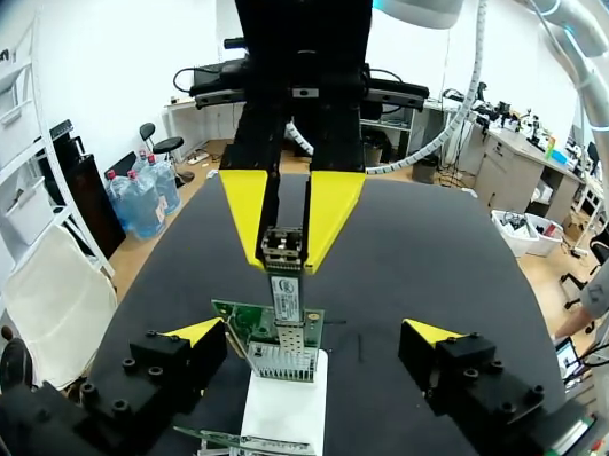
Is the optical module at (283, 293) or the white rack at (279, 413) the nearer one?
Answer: the optical module
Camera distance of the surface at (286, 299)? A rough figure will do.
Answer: around 4 inches
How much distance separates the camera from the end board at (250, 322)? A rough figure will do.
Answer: around 6 inches
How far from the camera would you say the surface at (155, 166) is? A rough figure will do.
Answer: around 60 inches
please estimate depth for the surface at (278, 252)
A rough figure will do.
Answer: around 4 inches
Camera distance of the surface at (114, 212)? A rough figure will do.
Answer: around 54 inches
